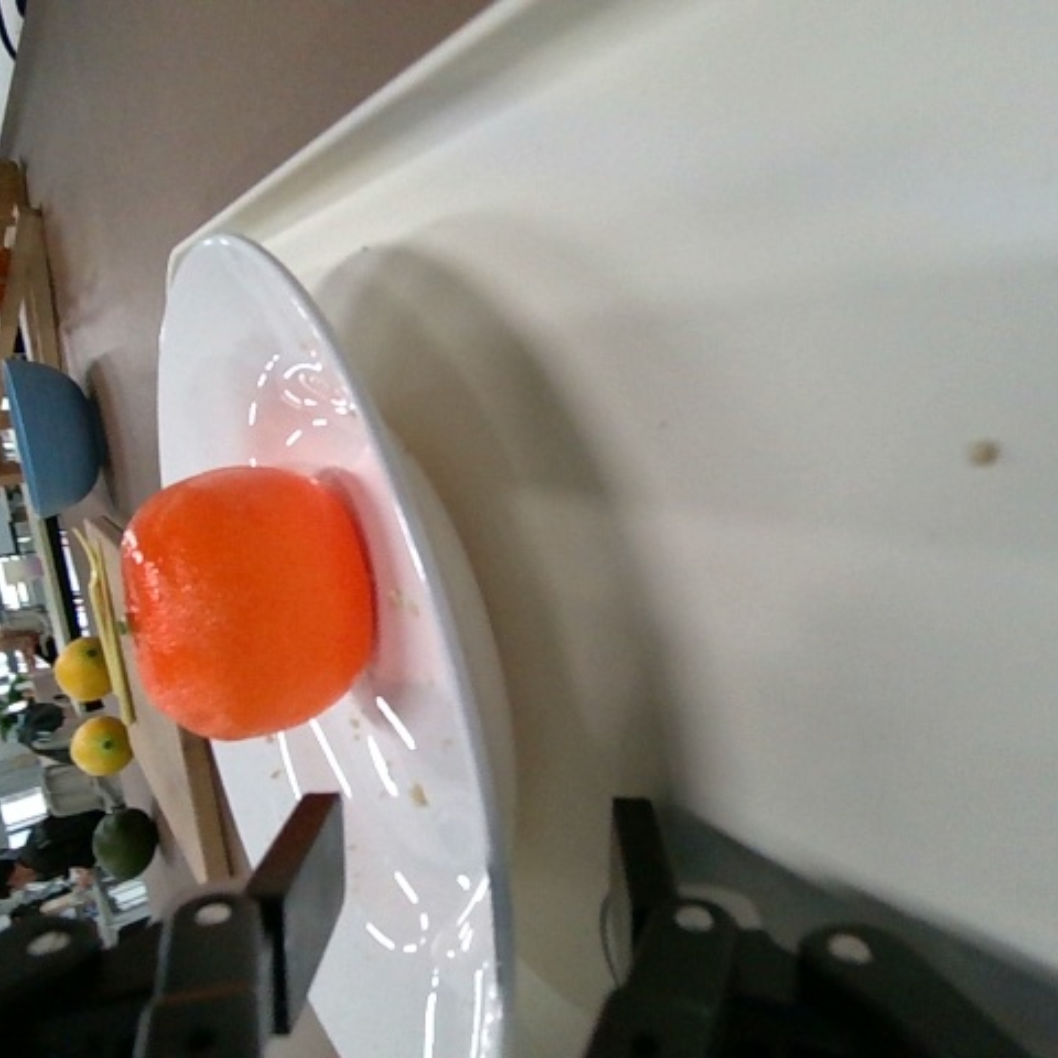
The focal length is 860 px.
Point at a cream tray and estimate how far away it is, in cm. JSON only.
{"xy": [816, 333], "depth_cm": 10.0}
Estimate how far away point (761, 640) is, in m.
0.118
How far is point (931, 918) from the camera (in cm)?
10.2
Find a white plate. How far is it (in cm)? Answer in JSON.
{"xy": [263, 397], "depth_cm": 23.2}
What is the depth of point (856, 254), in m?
0.093
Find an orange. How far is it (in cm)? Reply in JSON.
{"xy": [250, 598], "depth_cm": 19.2}
